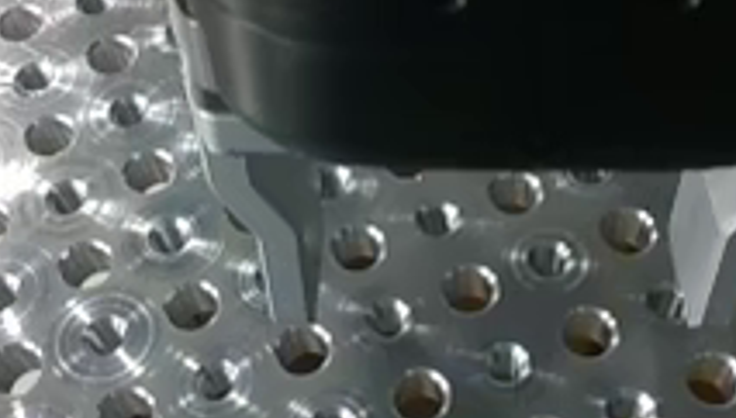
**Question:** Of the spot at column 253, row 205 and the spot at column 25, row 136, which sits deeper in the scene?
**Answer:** spot at column 25, row 136

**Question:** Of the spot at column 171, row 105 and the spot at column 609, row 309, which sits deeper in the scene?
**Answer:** spot at column 171, row 105

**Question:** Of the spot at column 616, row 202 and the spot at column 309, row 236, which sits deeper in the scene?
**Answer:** spot at column 616, row 202

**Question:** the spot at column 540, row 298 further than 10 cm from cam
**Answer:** yes

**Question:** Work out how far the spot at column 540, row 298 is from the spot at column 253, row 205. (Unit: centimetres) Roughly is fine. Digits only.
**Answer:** 5

